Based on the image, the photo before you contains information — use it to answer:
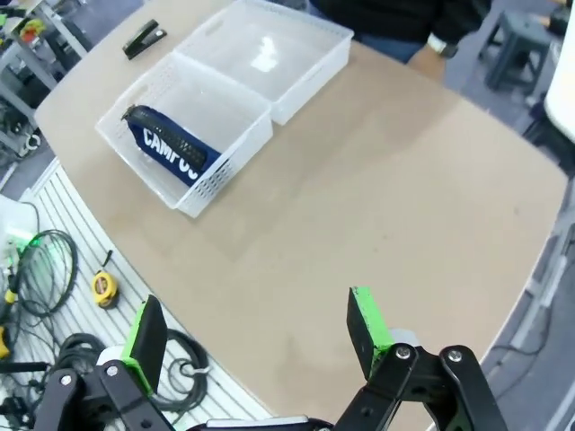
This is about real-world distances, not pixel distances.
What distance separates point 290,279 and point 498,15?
2422 mm

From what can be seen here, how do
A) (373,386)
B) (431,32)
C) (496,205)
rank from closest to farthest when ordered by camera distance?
(373,386) → (496,205) → (431,32)

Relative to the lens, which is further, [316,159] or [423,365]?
[316,159]

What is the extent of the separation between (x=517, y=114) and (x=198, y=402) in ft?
5.928

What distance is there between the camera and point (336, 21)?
592 mm

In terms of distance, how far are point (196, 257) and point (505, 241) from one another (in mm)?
495

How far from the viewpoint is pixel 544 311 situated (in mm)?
980

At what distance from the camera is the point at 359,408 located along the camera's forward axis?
0.075m

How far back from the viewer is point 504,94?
4.495ft

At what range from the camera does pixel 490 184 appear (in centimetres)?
43.1

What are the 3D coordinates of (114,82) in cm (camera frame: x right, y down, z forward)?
(-41.1, -35.1, 68.0)

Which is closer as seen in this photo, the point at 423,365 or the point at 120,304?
the point at 423,365

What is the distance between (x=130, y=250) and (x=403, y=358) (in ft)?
1.903

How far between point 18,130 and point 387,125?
93.94 inches

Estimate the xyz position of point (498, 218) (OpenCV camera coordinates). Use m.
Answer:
(0.317, -0.010, 0.409)

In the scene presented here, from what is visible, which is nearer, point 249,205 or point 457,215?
point 457,215

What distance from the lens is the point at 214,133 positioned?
1.879ft

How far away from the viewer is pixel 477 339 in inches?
14.33

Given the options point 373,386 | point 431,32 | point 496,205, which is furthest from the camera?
point 431,32

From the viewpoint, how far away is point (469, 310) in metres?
0.383

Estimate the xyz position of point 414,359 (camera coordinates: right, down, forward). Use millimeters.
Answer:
(41, 42, 90)

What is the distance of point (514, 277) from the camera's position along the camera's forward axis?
0.371m

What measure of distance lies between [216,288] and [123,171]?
0.314 meters
